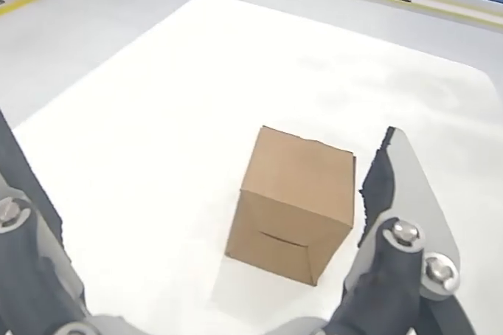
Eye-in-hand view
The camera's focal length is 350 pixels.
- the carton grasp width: 76 mm
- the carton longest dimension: 110 mm
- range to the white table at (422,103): 531 mm
